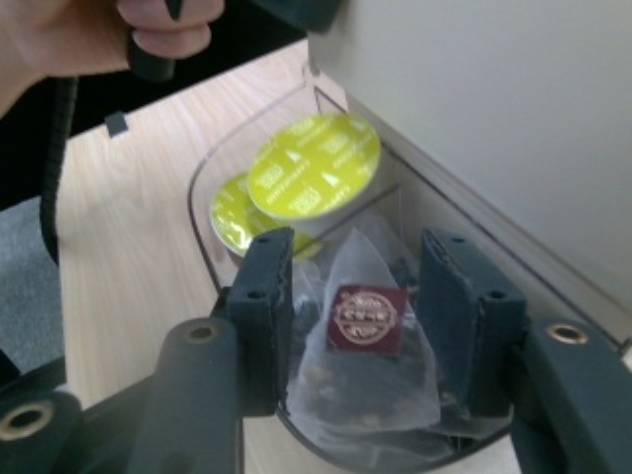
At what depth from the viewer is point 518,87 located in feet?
0.312

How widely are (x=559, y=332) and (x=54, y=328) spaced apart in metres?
1.343

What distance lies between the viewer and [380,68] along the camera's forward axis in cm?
14.2

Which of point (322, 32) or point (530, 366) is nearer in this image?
point (530, 366)

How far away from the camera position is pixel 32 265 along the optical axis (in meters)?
1.352

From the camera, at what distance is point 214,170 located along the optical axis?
0.369 metres

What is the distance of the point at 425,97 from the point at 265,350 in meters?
0.089

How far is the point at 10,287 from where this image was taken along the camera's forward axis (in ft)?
4.279

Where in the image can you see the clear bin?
(206, 212)

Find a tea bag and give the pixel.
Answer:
(366,342)

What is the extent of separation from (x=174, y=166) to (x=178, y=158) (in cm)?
1.1

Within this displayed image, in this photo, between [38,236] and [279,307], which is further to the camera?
[38,236]

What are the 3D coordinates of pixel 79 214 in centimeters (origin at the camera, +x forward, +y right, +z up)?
(36.7, -20.2, 1.9)

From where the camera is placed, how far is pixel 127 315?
0.283 metres

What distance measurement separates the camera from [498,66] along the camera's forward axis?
0.322 ft

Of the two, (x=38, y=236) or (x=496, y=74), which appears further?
(x=38, y=236)

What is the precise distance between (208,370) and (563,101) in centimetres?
8.4

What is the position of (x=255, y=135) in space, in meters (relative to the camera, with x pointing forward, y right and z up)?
(0.394, -0.055, 0.093)

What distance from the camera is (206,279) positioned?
0.289 m
